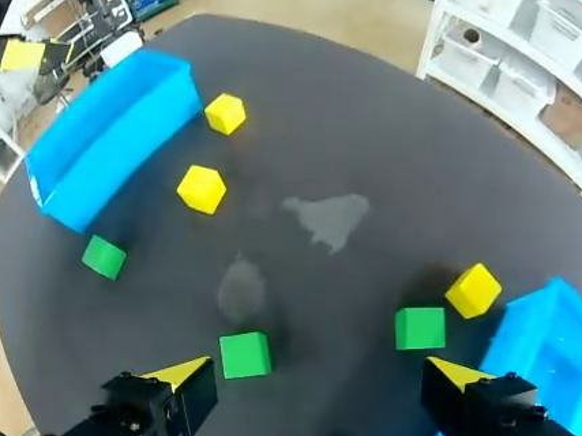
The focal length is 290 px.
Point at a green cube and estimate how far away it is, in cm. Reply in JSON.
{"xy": [419, 324], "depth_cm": 18.8}
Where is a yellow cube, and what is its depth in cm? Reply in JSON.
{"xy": [476, 288], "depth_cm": 19.7}
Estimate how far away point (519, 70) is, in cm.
88.1
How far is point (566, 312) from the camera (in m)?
0.169
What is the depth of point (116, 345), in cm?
20.9
